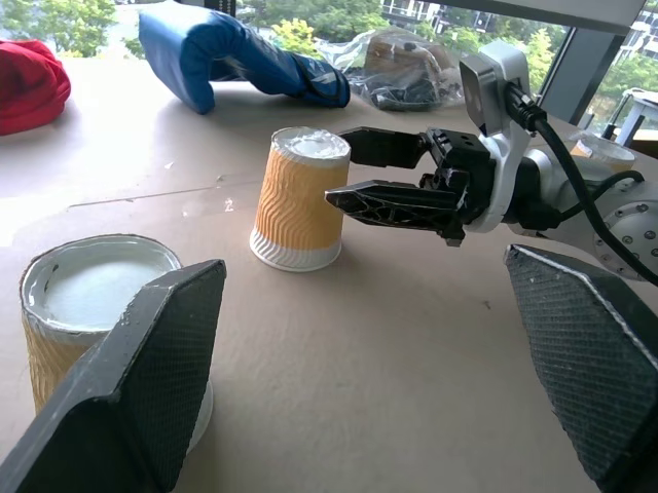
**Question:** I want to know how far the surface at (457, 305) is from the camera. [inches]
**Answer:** The depth is 11.2 inches.

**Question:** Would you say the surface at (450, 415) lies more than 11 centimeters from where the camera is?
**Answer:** yes

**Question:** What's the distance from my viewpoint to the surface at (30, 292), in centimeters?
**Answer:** Roughly 13.0 centimeters from the viewpoint.

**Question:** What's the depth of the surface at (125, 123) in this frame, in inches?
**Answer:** About 16.8 inches.

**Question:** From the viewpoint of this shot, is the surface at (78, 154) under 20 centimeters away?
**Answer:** no

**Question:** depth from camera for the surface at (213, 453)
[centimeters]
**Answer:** It's about 16.8 centimeters away.

